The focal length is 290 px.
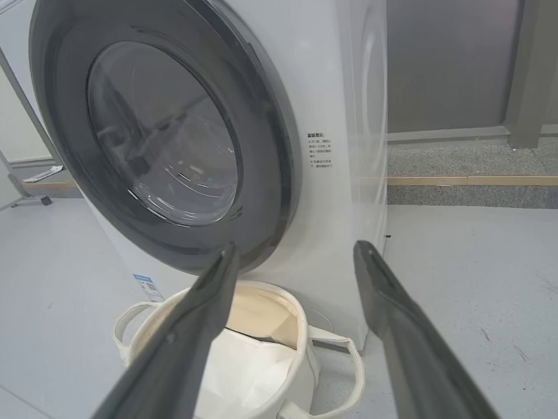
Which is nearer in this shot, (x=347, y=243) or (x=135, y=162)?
(x=347, y=243)

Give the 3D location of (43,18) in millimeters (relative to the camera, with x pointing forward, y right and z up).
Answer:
(397, -329, 267)

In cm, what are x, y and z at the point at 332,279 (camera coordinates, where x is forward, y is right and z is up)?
(49.8, 9.3, -12.3)

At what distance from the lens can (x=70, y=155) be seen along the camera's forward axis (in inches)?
21.57

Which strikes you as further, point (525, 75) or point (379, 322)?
point (525, 75)

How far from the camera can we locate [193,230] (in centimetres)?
54.2

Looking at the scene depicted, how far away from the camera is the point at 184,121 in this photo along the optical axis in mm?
478

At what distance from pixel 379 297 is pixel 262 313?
20.70 inches

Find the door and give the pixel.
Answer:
(269,151)

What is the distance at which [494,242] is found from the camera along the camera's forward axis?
0.799m

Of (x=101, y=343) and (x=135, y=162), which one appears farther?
(x=101, y=343)

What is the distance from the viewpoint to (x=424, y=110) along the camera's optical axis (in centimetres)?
112.0

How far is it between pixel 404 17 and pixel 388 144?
1.531 ft

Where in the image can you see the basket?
(299, 325)

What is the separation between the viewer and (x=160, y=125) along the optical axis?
19.93 inches

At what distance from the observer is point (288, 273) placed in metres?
0.533

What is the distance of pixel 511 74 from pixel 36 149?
2.961m

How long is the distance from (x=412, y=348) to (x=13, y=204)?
8.760ft

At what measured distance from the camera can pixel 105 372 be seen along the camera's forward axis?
2.315 feet
